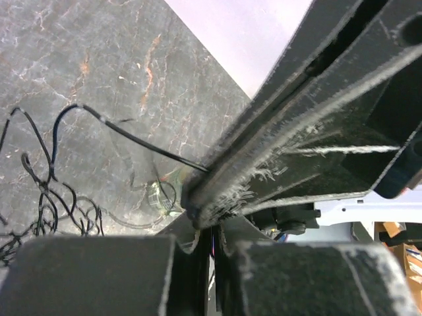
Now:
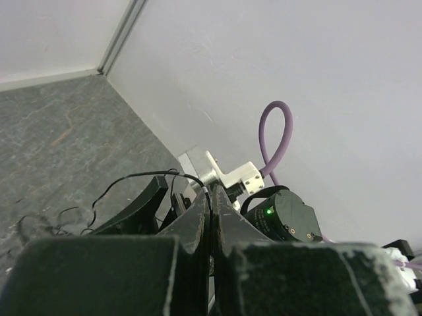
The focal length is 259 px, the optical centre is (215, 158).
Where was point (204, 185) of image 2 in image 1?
moved
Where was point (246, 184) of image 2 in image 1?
moved
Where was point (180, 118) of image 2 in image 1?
out of view
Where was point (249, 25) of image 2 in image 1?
out of view
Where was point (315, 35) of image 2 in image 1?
out of view
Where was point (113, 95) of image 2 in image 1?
out of view
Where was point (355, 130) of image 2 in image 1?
out of view
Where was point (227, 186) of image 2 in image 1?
moved
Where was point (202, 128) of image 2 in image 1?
out of view
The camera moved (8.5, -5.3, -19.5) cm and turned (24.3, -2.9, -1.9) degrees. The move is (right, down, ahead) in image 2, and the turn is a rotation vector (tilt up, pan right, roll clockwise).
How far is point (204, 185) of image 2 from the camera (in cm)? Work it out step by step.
Same point in image 1: it moved, so can't triangulate
Estimated depth ≈ 19.8 cm
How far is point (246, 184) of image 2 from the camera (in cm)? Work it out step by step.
Same point in image 1: it moved, so can't triangulate
Estimated depth ≈ 21.6 cm
